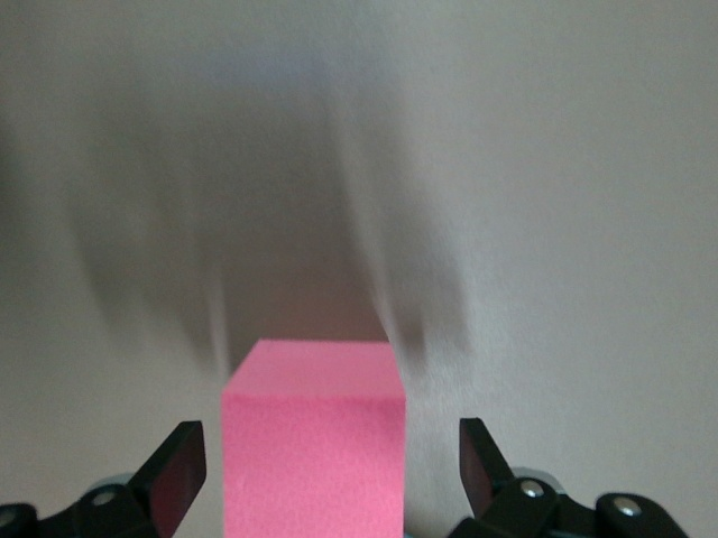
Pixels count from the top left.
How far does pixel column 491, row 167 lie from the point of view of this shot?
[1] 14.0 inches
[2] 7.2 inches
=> 2
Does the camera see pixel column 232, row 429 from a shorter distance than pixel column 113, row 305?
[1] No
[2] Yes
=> 2
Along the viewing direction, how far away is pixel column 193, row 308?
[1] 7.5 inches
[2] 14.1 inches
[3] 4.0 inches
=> 1
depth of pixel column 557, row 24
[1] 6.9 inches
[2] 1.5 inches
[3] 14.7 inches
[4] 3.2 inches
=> 1
